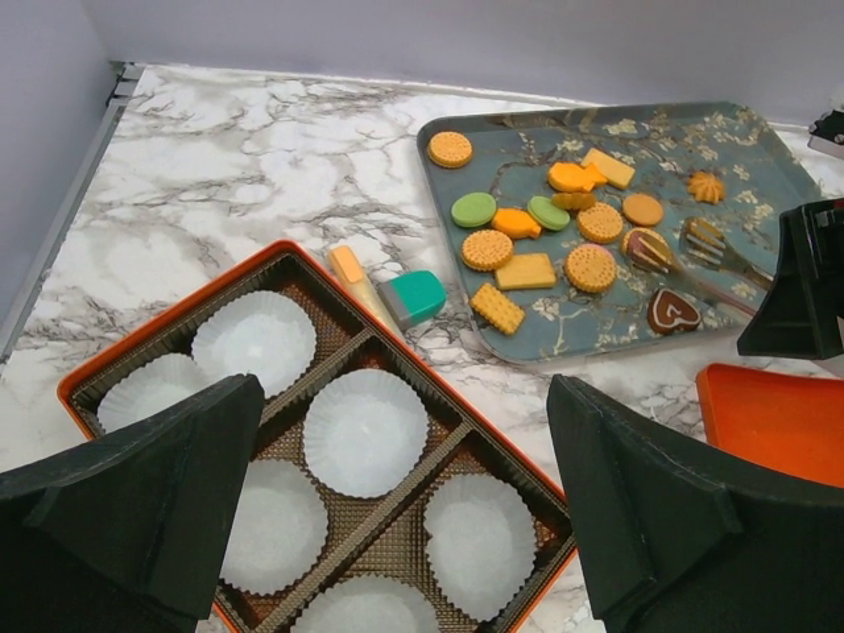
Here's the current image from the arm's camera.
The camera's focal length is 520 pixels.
Turn the image upside down: which of the paper cup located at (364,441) or the round orange cookie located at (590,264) would now appear higher?
[A] the round orange cookie
[B] the paper cup
B
If objects are stored in an array ordered by image column, with index 0 at the left, which gets index 0: the paper cup or the round orange cookie?
[A] the round orange cookie
[B] the paper cup
B
If you reflected this image in a mirror held along its bottom edge, would the reflection show the paper cup to the left or right of the round orange cookie?
[A] left
[B] right
A
A caption banner slides in from one edge of the photo. From which edge, top or bottom, must it come to cover the round orange cookie before the paper cup?
[A] bottom
[B] top
B
